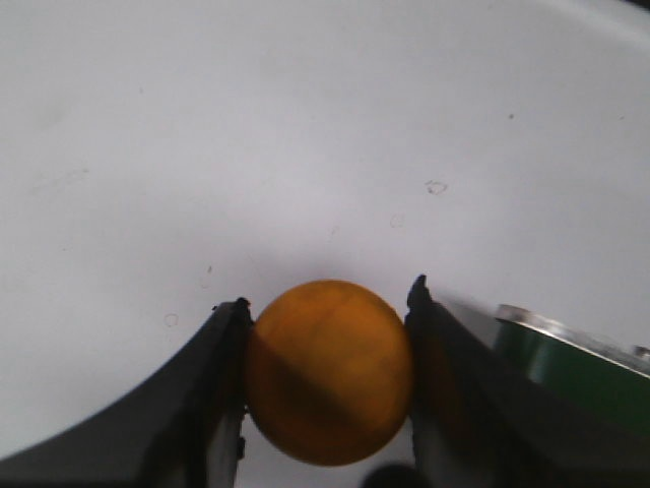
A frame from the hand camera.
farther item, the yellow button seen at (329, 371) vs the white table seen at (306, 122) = The white table
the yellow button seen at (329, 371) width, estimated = 1.5 in
